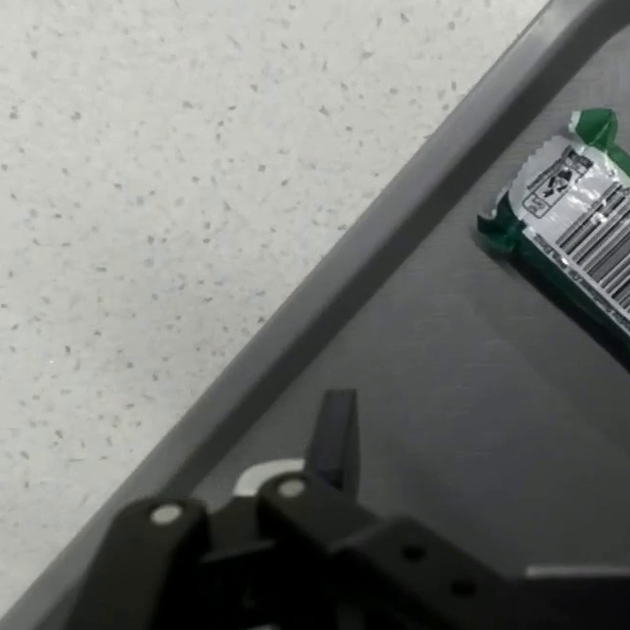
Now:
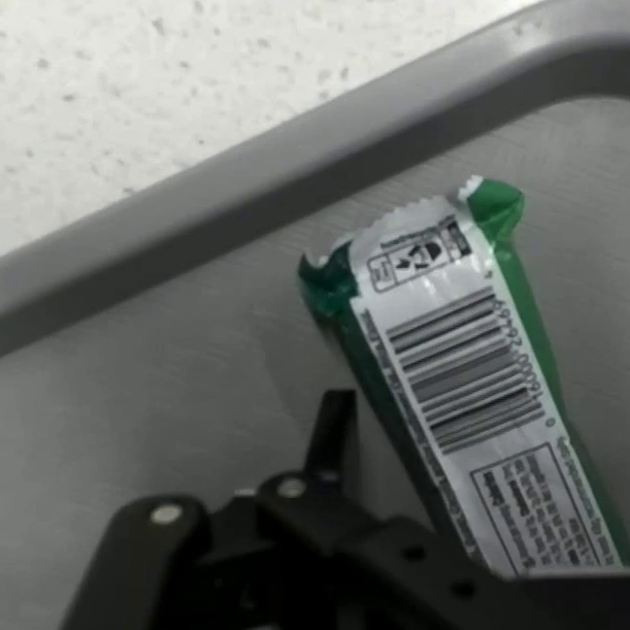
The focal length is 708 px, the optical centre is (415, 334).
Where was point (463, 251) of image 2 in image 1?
[587, 166]
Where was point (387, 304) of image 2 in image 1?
[549, 222]
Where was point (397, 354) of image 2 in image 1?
[569, 255]
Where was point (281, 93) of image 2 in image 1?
[417, 118]
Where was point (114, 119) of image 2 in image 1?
[317, 184]
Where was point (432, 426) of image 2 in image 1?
[613, 295]
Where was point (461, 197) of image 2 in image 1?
[571, 130]
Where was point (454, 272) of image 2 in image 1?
[587, 182]
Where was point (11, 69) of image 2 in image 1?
[244, 180]
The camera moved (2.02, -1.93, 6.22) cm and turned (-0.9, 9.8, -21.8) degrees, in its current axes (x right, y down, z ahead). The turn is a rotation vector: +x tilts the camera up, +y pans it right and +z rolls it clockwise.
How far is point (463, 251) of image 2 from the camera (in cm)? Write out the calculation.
Same point in image 1: (587, 166)
Lens distortion: small
Without the rotation = (587, 166) rotated by (0.9, -9.8, 21.8) degrees = (516, 212)
Parallax in x = 516 - 463 = 53 px
Pixels from centre = 516 - 415 = 101 px
Depth = (focal length · move right - pixels from centre · move ahead) / parallax = (708 · 2.02 - 101 · 6.22) / 53 = (1430.16 - 628.22) / 53 = 801.94 / 53 = 15.1 cm
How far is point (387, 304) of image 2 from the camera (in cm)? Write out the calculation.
Same point in image 1: (549, 222)
Lens distortion: small
Without the rotation = (549, 222) rotated by (0.9, -9.8, 21.8) degrees = (463, 248)
Parallax in x = 463 - 387 = 76 px
Pixels from centre = 463 - 415 = 48 px
Depth = (focal length · move right - pixels from centre · move ahead) / parallax = (708 · 2.02 - 48 · 6.22) / 76 = (1430.16 - 298.56) / 76 = 1131.6 / 76 = 14.9 cm
